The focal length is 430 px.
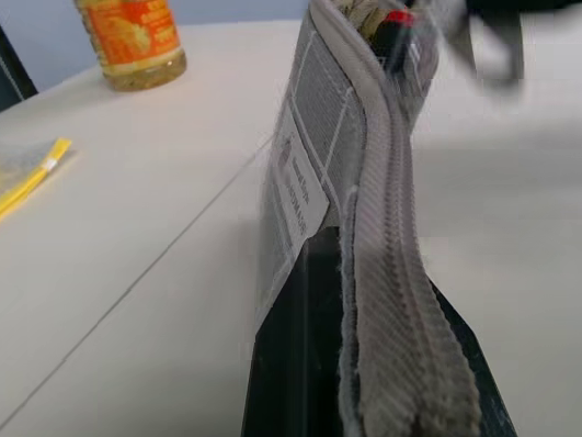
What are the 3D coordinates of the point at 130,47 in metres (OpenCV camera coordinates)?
(-0.181, -0.194, 0.492)

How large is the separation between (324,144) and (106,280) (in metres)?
0.195

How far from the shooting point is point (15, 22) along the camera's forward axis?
798 millimetres

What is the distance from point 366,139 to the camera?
79mm

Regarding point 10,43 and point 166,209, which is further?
point 10,43

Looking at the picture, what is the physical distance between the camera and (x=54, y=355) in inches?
8.51

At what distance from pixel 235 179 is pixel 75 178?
147mm

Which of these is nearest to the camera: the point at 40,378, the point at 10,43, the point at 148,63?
the point at 40,378

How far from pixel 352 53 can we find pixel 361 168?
42 mm

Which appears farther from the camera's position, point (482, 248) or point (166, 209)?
point (166, 209)

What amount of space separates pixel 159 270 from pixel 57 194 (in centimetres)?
15.6

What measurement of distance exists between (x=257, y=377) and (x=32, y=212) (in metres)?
0.333

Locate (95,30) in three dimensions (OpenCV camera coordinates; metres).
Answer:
(-0.218, -0.211, 0.485)

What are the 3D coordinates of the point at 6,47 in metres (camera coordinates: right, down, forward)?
(-0.508, -0.305, 0.781)

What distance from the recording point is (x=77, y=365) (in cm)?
20.8

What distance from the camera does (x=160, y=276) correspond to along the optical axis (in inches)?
9.74

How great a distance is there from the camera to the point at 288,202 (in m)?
0.122

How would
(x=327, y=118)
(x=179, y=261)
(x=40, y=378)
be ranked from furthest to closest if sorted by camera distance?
(x=179, y=261)
(x=40, y=378)
(x=327, y=118)

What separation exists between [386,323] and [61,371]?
0.654 feet

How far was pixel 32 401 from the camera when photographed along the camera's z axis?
19.7 cm

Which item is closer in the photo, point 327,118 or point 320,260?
point 320,260

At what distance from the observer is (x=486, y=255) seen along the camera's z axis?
210 millimetres

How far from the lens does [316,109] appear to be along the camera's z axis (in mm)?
113
